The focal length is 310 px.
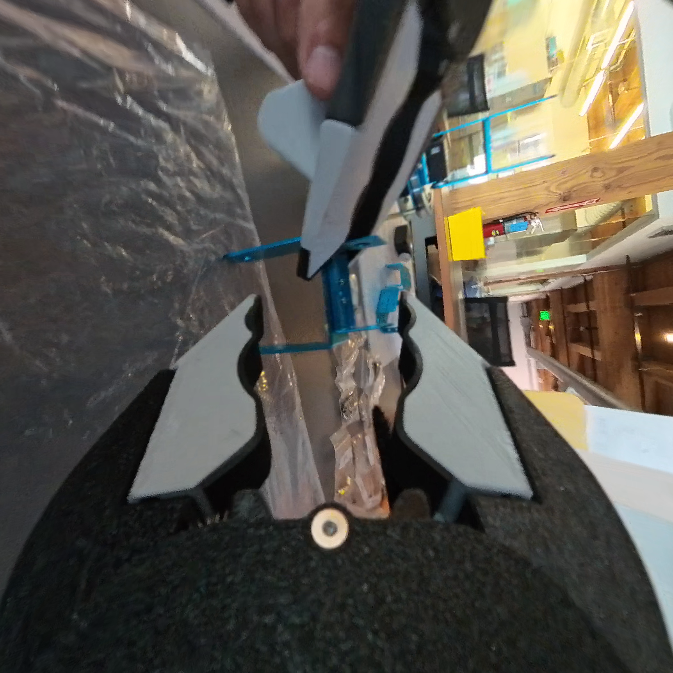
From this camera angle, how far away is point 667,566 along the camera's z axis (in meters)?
0.34

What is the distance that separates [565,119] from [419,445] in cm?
538.0

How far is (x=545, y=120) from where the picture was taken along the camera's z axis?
3668 mm

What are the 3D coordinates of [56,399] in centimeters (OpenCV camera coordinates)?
(-9.5, 2.1, 10.7)

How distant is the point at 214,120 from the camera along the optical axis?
0.588 ft

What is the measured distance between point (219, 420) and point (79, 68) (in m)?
0.15

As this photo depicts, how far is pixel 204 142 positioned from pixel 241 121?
0.04 meters

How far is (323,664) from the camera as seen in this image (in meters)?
0.04

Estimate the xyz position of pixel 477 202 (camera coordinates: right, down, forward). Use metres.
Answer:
(1.060, -1.005, 2.350)

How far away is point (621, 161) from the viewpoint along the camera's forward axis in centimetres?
197.4

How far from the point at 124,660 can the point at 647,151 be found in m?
2.94

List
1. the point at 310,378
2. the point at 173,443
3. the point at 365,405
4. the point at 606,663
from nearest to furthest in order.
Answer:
the point at 606,663
the point at 173,443
the point at 310,378
the point at 365,405

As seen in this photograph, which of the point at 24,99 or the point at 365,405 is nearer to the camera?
the point at 24,99

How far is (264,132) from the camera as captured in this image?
137 mm

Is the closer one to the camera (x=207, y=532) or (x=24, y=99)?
(x=207, y=532)

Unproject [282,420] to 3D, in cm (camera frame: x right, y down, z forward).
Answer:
(-3.7, 5.8, 21.8)

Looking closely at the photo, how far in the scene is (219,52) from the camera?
18.6 cm

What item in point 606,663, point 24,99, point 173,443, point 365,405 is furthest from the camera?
point 365,405

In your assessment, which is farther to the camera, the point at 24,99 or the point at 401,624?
the point at 24,99

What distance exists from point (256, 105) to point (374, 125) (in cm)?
14.7

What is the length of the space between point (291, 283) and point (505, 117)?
4746 mm

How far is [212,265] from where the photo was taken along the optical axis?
17.1cm

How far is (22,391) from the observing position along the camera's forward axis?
0.10 metres
